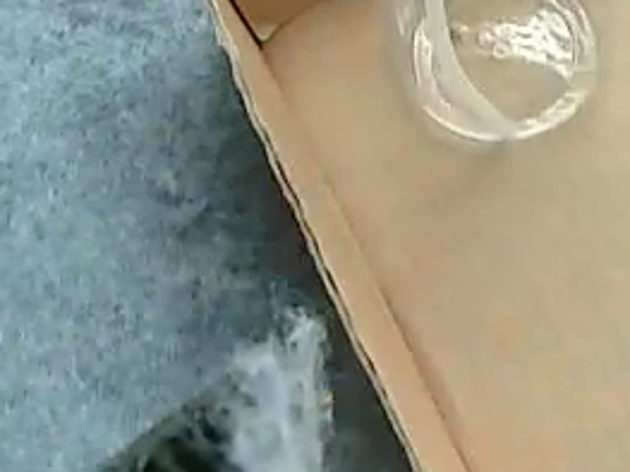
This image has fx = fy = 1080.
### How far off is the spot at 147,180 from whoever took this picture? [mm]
224mm

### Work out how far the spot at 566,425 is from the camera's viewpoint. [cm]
18.7cm

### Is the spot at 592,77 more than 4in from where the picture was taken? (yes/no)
yes

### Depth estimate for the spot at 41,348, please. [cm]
21.9cm

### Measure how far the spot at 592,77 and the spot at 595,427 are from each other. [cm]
6.6cm

